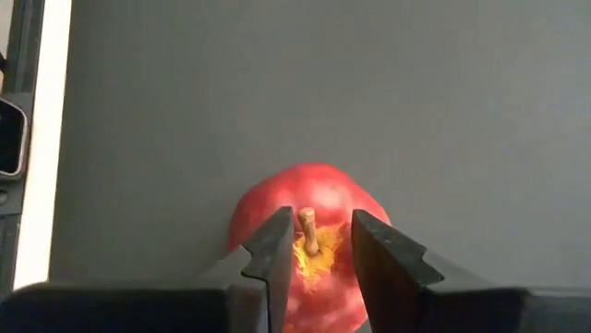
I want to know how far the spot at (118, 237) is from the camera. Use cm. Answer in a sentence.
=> Relative to the camera, the spot at (118, 237) sits at a depth of 17.5 cm.
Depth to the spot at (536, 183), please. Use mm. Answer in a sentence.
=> The range from the camera to the spot at (536, 183) is 224 mm.
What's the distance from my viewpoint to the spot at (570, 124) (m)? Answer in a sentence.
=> The distance between the lens and the spot at (570, 124) is 0.245 m.
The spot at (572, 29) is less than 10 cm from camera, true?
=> no
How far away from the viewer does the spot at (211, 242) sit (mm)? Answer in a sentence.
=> The spot at (211, 242) appears at a camera distance of 181 mm.
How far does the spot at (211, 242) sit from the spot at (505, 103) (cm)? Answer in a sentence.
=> The actual distance between the spot at (505, 103) and the spot at (211, 242) is close to 24.9 cm.
